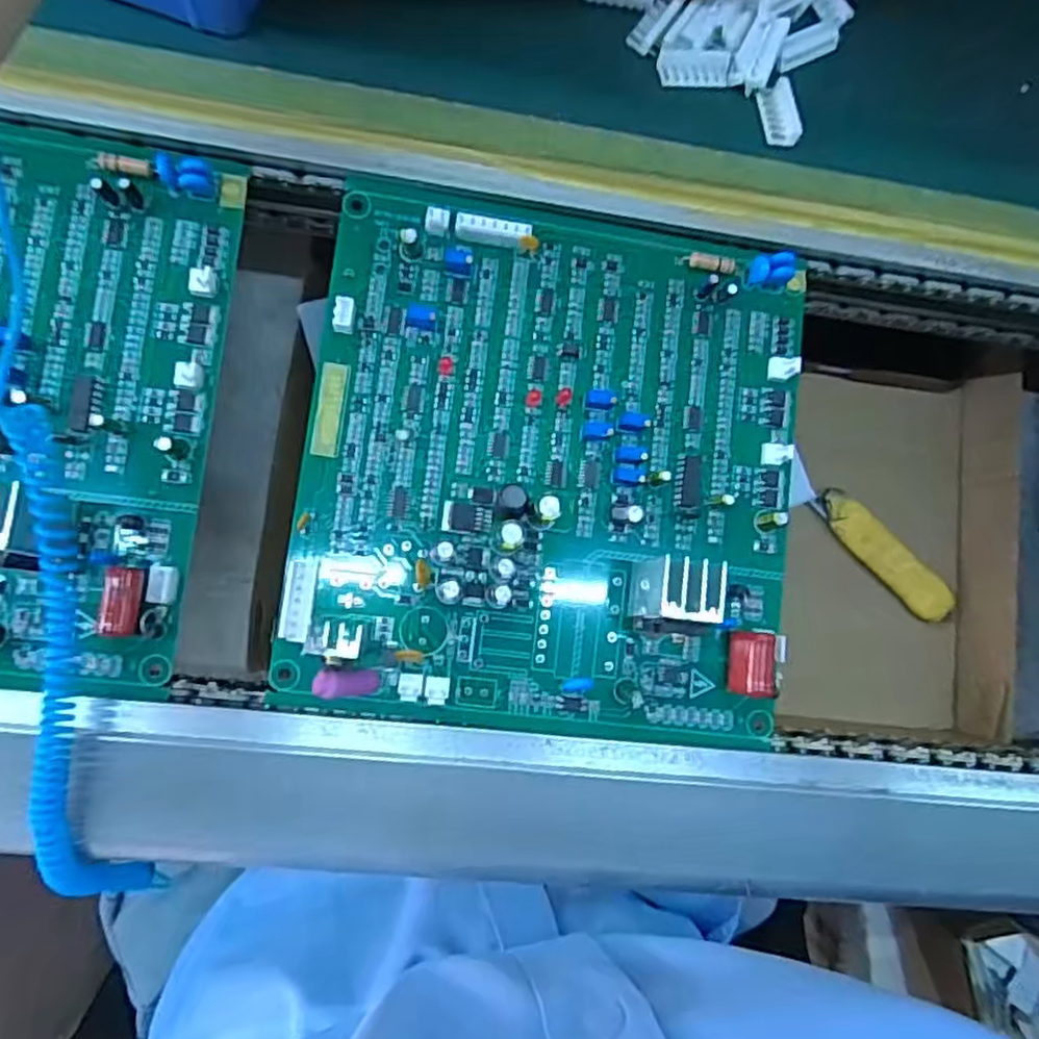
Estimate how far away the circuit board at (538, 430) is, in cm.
25.3
